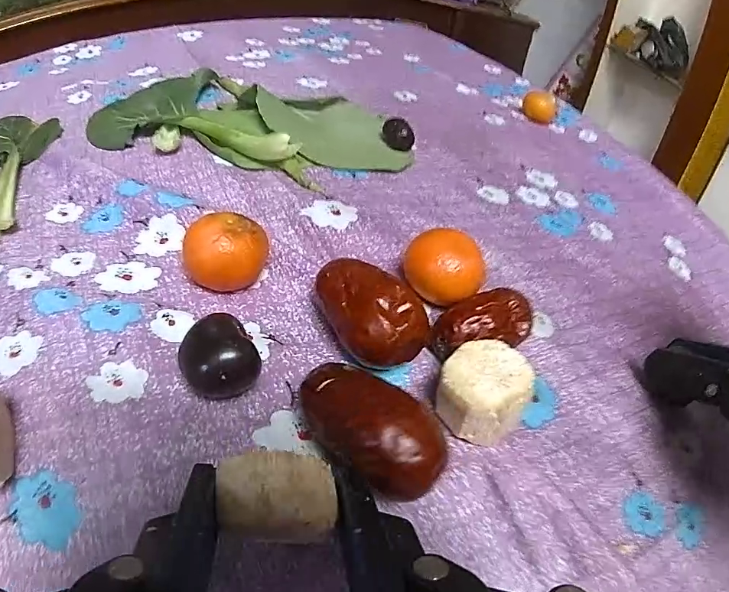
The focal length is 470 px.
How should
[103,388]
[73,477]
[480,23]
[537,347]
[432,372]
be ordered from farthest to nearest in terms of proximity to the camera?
[480,23] > [537,347] > [432,372] > [103,388] > [73,477]

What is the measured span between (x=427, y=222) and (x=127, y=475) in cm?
18.5

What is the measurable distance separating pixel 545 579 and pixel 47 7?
1.300m

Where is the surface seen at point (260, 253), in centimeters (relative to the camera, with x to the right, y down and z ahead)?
(-3.9, -1.7, 17.7)

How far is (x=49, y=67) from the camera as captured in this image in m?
0.372

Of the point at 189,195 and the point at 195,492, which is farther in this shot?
the point at 189,195

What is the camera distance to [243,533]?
0.312 feet

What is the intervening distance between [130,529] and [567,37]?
5.803 feet

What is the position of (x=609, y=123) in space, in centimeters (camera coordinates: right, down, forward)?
(76.6, -53.9, 123.7)

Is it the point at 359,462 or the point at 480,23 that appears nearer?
the point at 359,462

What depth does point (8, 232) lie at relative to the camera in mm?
188

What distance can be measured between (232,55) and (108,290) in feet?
1.114

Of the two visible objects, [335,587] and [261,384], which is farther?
[261,384]

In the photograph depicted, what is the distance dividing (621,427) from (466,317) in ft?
0.284

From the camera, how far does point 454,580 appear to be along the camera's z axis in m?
0.072

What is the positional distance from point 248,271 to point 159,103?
7.31 inches

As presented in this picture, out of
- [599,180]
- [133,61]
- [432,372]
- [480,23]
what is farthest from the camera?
[480,23]

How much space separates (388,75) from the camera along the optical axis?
428 millimetres

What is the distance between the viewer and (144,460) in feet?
0.414

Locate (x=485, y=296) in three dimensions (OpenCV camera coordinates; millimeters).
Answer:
(47, -1, 179)

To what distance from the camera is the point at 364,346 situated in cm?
15.6

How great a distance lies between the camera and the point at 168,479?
0.124 m

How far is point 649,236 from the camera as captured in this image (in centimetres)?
30.4
